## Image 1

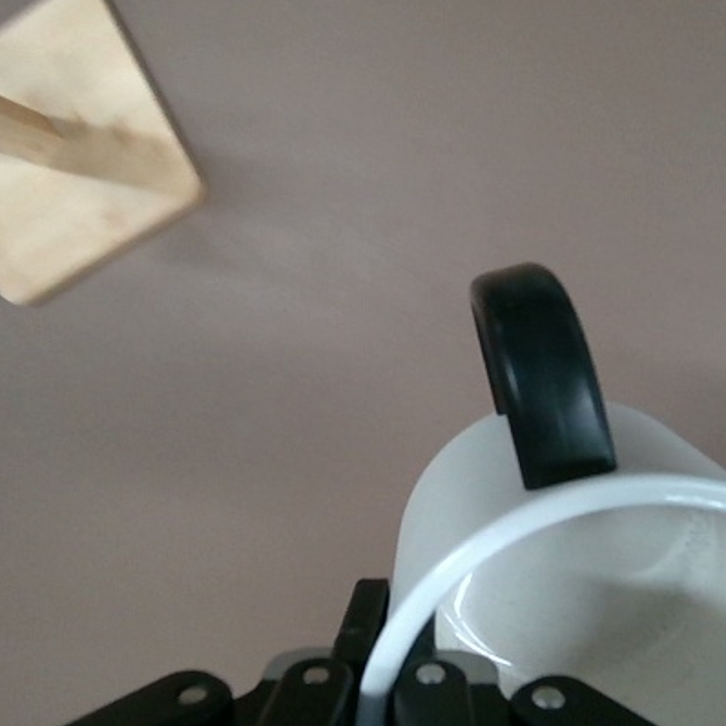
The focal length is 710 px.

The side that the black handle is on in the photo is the right.
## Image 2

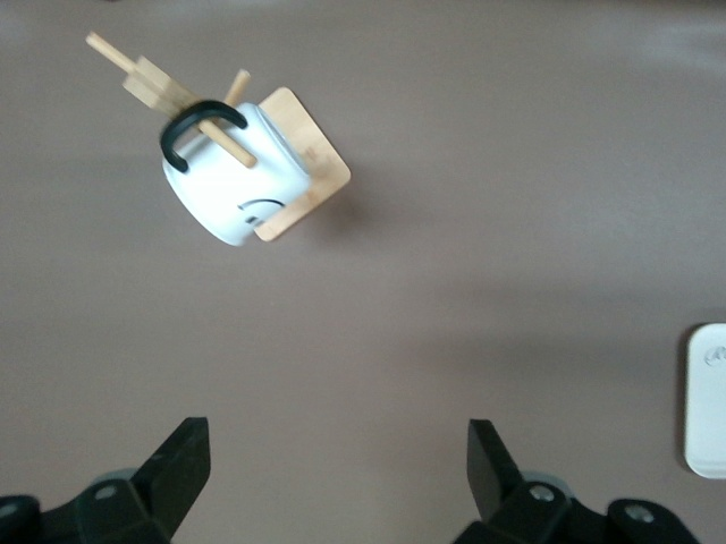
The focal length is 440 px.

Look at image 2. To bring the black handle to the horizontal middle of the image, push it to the right.
